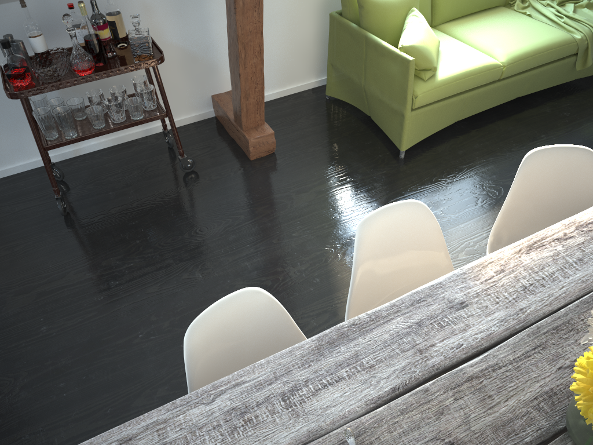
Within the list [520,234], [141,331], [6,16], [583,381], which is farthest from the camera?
[6,16]

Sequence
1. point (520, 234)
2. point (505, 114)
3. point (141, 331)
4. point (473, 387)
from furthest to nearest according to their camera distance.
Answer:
point (505, 114)
point (141, 331)
point (520, 234)
point (473, 387)

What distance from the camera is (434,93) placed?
291cm

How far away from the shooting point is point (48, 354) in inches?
85.2

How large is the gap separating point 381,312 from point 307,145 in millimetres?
2080

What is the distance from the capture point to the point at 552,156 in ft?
5.77

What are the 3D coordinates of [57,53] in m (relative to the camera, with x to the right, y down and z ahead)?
(-1.19, -0.84, 2.56)

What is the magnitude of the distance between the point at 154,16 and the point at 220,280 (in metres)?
1.64

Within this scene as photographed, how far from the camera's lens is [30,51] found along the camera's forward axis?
2.79 meters

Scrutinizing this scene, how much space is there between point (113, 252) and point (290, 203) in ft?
3.15

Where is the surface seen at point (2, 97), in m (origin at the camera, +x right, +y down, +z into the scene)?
(-1.64, -0.69, 2.86)

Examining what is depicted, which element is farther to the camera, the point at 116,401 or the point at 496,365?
the point at 116,401

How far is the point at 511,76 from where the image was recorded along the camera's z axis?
10.5 feet

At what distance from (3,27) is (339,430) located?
2.69m

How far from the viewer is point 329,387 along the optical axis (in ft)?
3.75

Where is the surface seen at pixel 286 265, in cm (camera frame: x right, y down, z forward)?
(-5, 21, 249)

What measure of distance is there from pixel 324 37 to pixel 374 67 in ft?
2.40

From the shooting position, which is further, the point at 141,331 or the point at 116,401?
the point at 141,331

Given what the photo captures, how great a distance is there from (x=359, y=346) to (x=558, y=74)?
3.03 meters

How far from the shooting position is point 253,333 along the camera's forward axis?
138 cm

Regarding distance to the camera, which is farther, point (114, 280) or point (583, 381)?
point (114, 280)

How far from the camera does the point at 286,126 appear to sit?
11.2ft

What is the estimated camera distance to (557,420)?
1.07m
